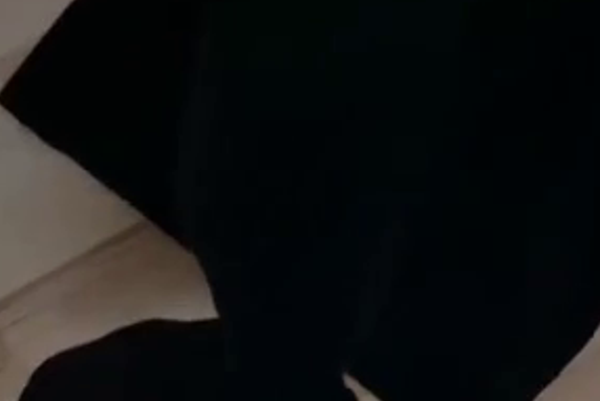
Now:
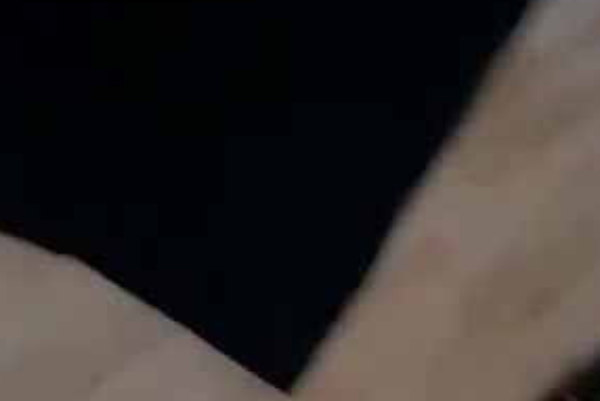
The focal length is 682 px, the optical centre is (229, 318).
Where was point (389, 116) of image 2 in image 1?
out of view
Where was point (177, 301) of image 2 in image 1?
[368, 369]
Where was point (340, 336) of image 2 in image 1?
out of view
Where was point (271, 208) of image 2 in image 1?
[475, 287]
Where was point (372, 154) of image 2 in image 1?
[590, 238]
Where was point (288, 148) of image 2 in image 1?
[502, 227]
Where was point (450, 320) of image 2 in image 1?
out of view
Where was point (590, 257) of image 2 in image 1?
out of view
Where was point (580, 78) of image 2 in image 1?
out of view
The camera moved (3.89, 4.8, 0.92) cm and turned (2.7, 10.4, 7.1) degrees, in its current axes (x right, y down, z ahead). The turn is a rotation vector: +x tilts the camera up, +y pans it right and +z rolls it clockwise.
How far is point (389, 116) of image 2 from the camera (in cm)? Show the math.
Same point in image 1: out of view, so can't triangulate
Estimated depth ≈ 38.1 cm
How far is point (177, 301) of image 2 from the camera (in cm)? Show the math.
Same point in image 1: (368, 369)
Lens distortion: small
With the camera's turn undone = (368, 369) rotated by (-2.7, -10.4, -7.1) degrees = (250, 390)
Shift in y = 390 − 301 = 89 px
Pixels from centre = 390 − 318 = 72 px
Depth = (focal length × move down − pixels from centre × move ahead) / shift = (682 × 4.8 − 72 × 0.92) / 89 = (3273.6 − 66.24) / 89 = 3207.36 / 89 = 36.0 cm
